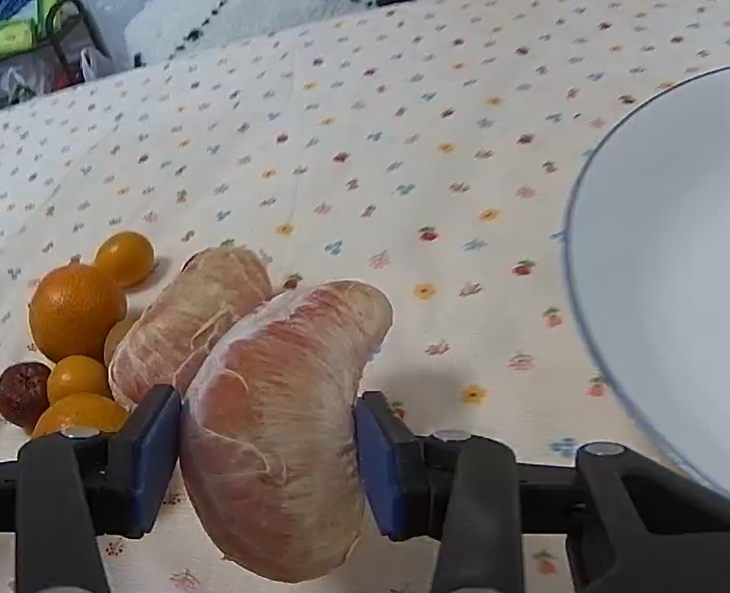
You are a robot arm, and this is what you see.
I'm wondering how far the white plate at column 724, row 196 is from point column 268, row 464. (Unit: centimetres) 19.3 cm
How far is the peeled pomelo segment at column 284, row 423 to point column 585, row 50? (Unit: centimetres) 30.4 cm
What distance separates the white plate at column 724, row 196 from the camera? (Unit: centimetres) 22.8 cm
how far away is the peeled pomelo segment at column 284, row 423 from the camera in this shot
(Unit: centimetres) 12.2 cm
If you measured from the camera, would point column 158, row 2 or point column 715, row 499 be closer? point column 715, row 499
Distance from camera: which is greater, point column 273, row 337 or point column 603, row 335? point column 603, row 335
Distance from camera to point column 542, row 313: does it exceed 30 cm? nope
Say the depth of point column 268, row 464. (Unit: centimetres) 11.7 cm
